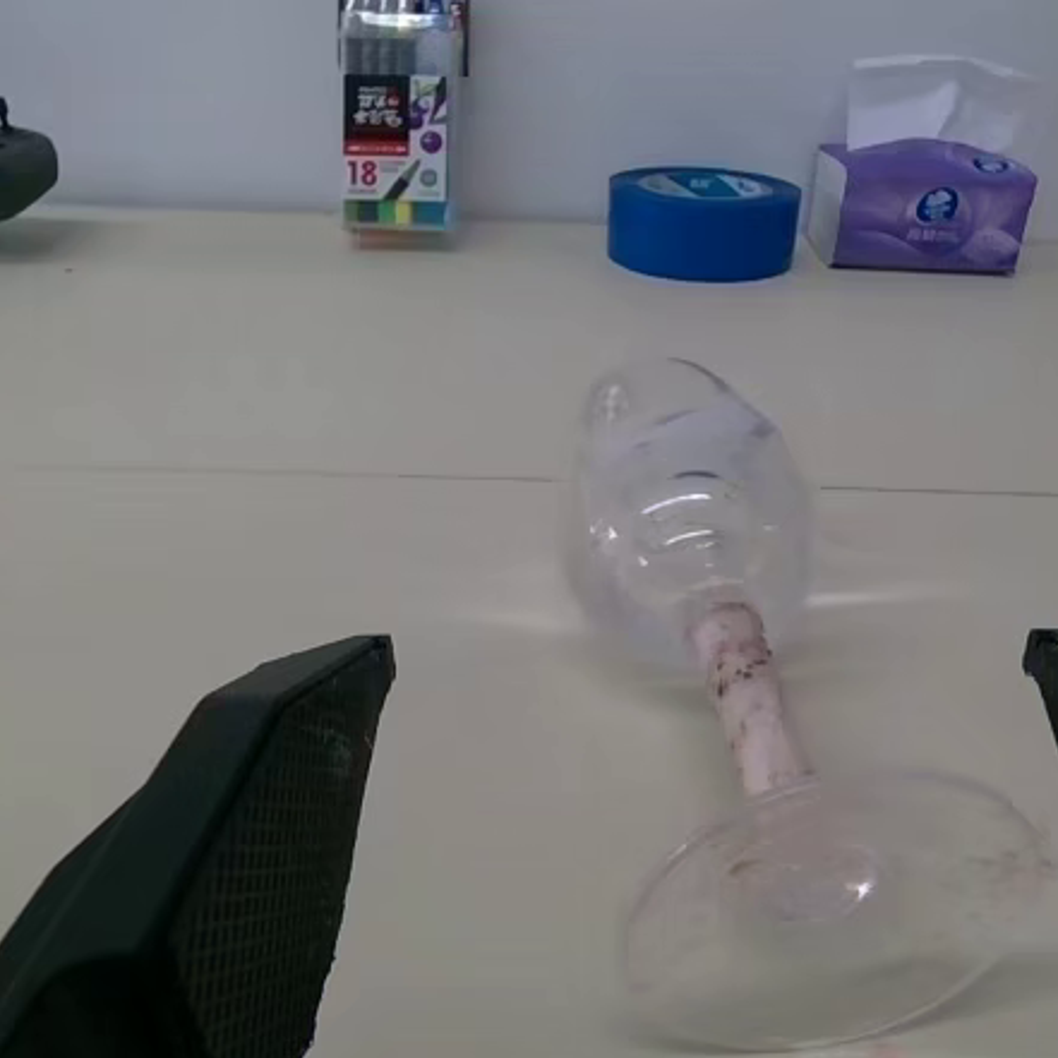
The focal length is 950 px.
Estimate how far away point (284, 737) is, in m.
0.075
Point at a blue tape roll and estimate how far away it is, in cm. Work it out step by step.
Pixel: (658, 226)
Endpoints: (610, 225), (797, 225)
Apparent size = 797 - 610 = 187 px
Real size ≈ 11.5 cm
Distance from the camera = focal length · real size / apparent size = 950 · 11.5 / 187 = 58.4 cm
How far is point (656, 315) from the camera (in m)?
0.516
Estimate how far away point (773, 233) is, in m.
0.574
